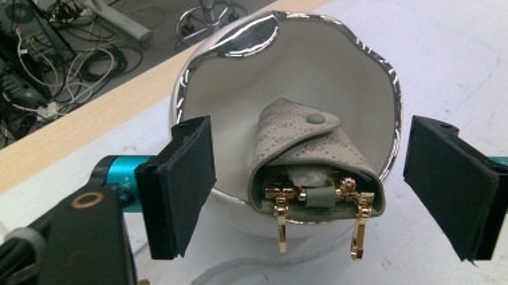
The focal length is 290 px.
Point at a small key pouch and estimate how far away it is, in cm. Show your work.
Location: (310, 166)
Edge pixels: (253, 154), (374, 172)
Span in pixels = √((374 − 253)² + (172 − 154)²) = 122 px
Actual span ≈ 5.4 cm
Depth = focal length × actual span / span in pixels = 290 × 5.4 / 122 = 12.8 cm
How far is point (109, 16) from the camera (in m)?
1.41
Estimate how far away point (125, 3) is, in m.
1.56
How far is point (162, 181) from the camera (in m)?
0.07
